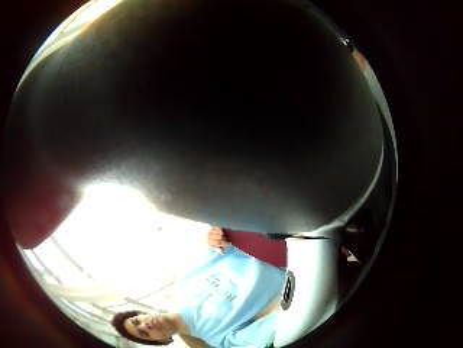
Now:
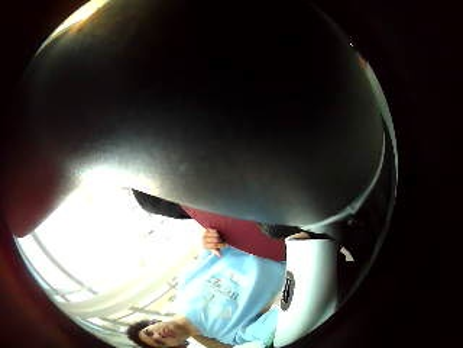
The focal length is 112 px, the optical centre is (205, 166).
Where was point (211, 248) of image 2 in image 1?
[215, 246]
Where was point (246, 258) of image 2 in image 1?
[247, 260]
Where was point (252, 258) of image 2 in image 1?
[253, 260]
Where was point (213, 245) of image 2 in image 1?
[217, 243]
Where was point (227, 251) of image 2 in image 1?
[230, 250]
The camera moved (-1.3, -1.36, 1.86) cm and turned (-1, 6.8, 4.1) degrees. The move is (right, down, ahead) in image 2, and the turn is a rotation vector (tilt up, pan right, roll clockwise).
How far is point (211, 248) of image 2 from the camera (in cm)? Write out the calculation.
In image 1: (215, 246)
Lens distortion: too large to triangulate
Depth by eye ≈ 34.6 cm
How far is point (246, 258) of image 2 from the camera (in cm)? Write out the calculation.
In image 1: (247, 260)
Lens distortion: too large to triangulate
Depth by eye ≈ 35.8 cm
